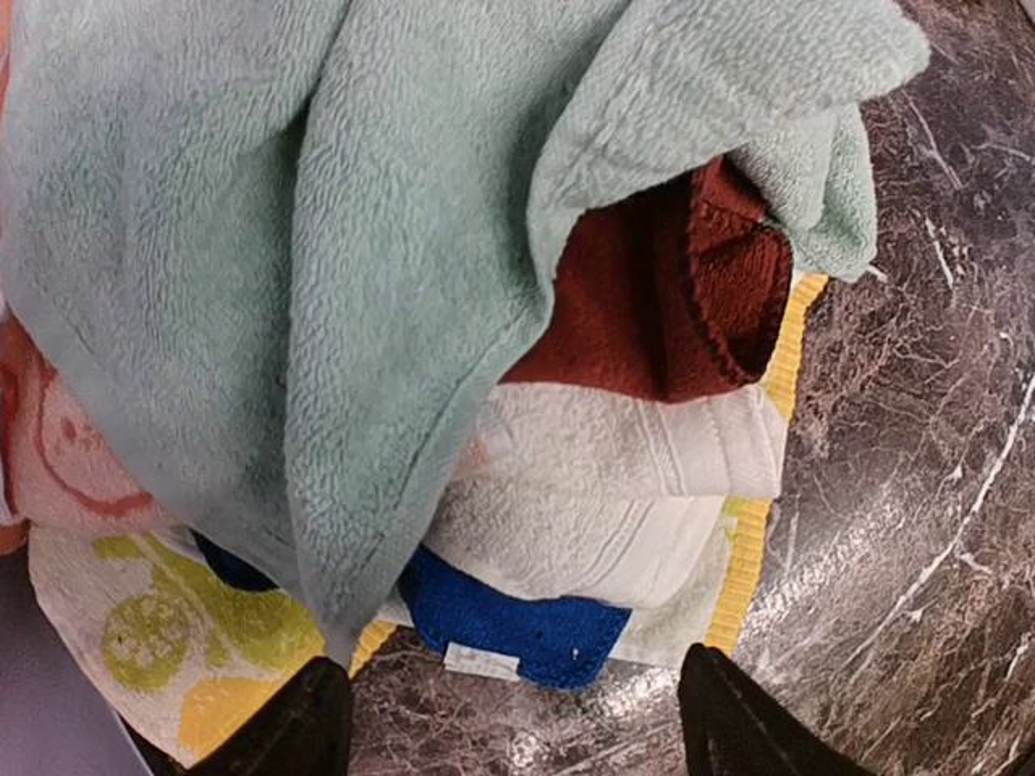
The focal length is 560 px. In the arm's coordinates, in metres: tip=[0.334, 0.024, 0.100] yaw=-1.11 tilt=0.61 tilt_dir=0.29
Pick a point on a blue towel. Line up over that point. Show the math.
Blue towel: at (561, 639)
Where the gripper would land: (488, 609)
Offset right in the image ≈ 0.025 m
Offset up in the image ≈ -0.015 m
Image right, in the arm's axes = (cos(yaw), sin(yaw)) = (cos(-1.11), sin(-1.11)) = (0.445, -0.896)
Image up, in the arm's axes = (-sin(yaw), cos(yaw)) = (0.896, 0.445)
Move = offset right × image right + offset up × image up = 0.025 × (0.445, -0.896) + (-0.015) × (0.896, 0.445) = (-0.002, -0.029) m
New position = tip + move = (0.334, 0.024) + (-0.002, -0.029) = (0.332, -0.005) m
Length of the move = √((-0.002)² + (-0.029)²) = 0.029 m
Lined up to begin with (within 0.02 m)? 0.029 ≥ 0.02, so no
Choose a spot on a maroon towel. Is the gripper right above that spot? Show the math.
Maroon towel: at (673, 275)
Where the gripper would land: (488, 609)
Offset right in the image ≈ 0.037 m
Offset up in the image ≈ 0.082 m
Image right, in the arm's axes = (cos(yaw), sin(yaw)) = (cos(-1.11), sin(-1.11)) = (0.445, -0.896)
Image up, in the arm's axes = (-sin(yaw), cos(yaw)) = (0.896, 0.445)
Move = offset right × image right + offset up × image up = 0.037 × (0.445, -0.896) + 0.082 × (0.896, 0.445) = (0.090, 0.003) m
New position = tip + move = (0.334, 0.024) + (0.090, 0.003) = (0.424, 0.027) m
Length of the move = √(0.090² + 0.003²) = 0.090 m
Lined up (within 0.02 m)? 0.090 ≥ 0.02, so no
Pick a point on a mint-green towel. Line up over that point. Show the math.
Mint-green towel: at (214, 149)
Where the gripper would land: (488, 609)
Offset right in the image ≈ -0.053 m
Offset up in the image ≈ 0.092 m
Image right, in the arm's axes = (cos(yaw), sin(yaw)) = (cos(-1.11), sin(-1.11)) = (0.445, -0.896)
Image up, in the arm's axes = (-sin(yaw), cos(yaw)) = (0.896, 0.445)
Move = offset right × image right + offset up × image up = -0.053 × (0.445, -0.896) + 0.092 × (0.896, 0.445) = (0.059, 0.088) m
New position = tip + move = (0.334, 0.024) + (0.059, 0.088) = (0.393, 0.112) m
Length of the move = √(0.059² + 0.088²) = 0.106 m
Lined up to begin with (within 0.02 m)? 0.106 ≥ 0.02, so no
